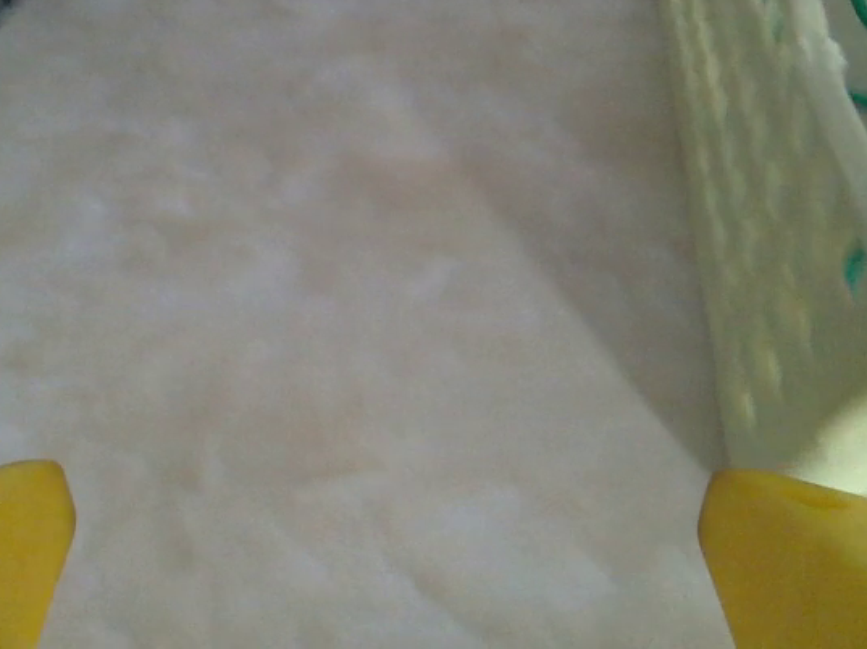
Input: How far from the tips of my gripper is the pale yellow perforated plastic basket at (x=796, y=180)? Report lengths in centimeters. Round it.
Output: 9 cm
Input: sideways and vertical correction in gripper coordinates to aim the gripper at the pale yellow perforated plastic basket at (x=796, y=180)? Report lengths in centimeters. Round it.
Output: right: 7 cm / up: 4 cm
